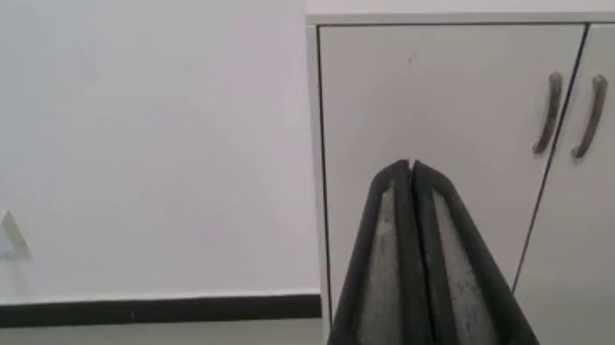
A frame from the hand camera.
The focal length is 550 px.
### What's the distance to pixel (452, 116) from the camera position? [centimetres]
61.6 centimeters

### Estimate the depth separation of pixel (150, 315) relative to pixel (229, 157). [centimetres]
25.9 centimeters

### Pixel (229, 157) and pixel (31, 140): distance? [centimetres]
34.3 centimeters

### i need the depth for pixel (85, 219)
[centimetres]
114.9 centimeters

### Given 55 centimeters, is pixel (31, 140) nearer the camera than that? (yes/no)
No

### If you stretched a string from pixel (150, 315) straight to pixel (91, 116), how long would it be? [centimetres]
52.5 centimeters

### Depth to pixel (91, 116), please. [centimetres]
100.1 centimeters

